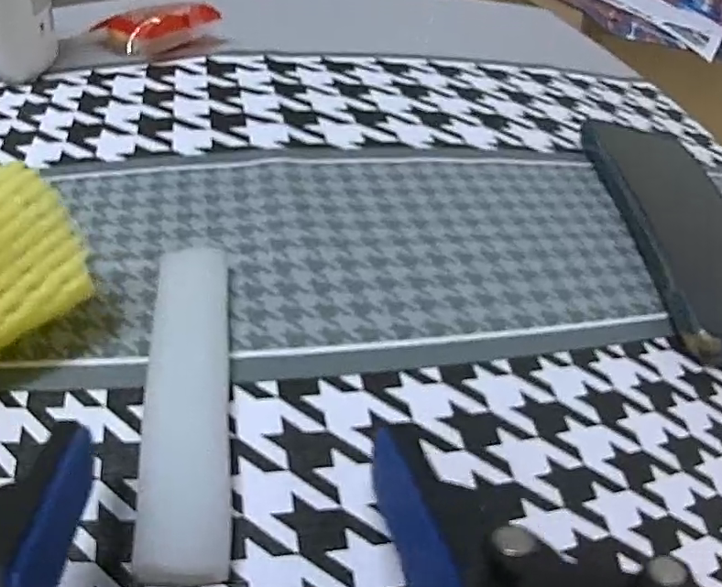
Question: Could you estimate how far the spot at pixel (301, 465) is from the camera, in centimetres?
Answer: Approx. 14 cm.

Question: distance camera the spot at pixel (70, 572)
Measure in centimetres.
Answer: Approx. 11 cm.

Question: Estimate depth: the spot at pixel (186, 417). Measure in centimetres.
Answer: Approx. 13 cm.

Question: Can you measure the spot at pixel (301, 465) to the spot at pixel (471, 171), in centimetres?
Answer: Approx. 16 cm.

Question: Judging by depth only, is the spot at pixel (231, 530) nearer to the viewer than the spot at pixel (367, 480)? Reply YES or NO.
Answer: YES.

Question: The spot at pixel (665, 356) or the spot at pixel (471, 171), which one's closer?
Answer: The spot at pixel (665, 356).

